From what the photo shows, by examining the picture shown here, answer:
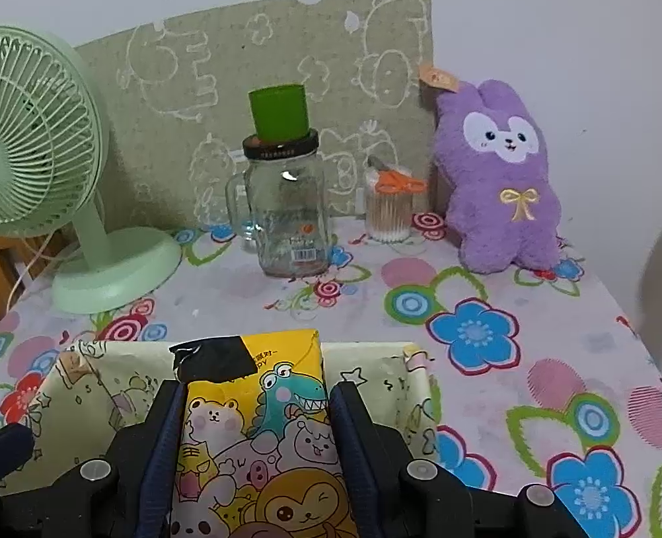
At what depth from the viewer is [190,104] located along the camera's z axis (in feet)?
1.473

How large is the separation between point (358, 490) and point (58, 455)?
0.176 m

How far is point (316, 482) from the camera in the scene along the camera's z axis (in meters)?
0.088

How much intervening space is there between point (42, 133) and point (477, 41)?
466 millimetres

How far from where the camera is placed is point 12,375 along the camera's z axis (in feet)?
0.988

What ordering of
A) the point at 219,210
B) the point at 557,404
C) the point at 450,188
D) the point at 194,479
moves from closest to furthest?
the point at 194,479, the point at 557,404, the point at 450,188, the point at 219,210

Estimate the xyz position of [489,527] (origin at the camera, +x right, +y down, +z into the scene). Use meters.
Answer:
(0.035, 0.050, 0.066)

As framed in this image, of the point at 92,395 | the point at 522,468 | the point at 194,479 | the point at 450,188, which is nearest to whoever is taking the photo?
the point at 194,479

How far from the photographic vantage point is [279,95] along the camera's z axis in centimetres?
33.1

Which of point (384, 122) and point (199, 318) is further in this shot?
point (384, 122)

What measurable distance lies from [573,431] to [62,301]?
0.512 m

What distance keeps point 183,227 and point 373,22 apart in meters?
0.369

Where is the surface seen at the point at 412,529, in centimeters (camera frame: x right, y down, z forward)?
(1.8, 4.8, 6.5)

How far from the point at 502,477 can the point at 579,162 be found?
46.1 cm

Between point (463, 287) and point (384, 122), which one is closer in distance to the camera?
point (463, 287)

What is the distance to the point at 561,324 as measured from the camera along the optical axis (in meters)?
0.329

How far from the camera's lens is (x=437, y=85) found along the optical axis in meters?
0.418

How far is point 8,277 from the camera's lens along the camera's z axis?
544 millimetres

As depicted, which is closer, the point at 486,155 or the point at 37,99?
the point at 37,99

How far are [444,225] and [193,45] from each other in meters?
0.372

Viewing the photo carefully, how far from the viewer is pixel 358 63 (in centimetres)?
43.1

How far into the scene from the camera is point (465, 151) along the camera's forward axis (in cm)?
39.5

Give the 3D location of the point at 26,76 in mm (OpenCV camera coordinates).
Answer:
(-223, -154, 220)
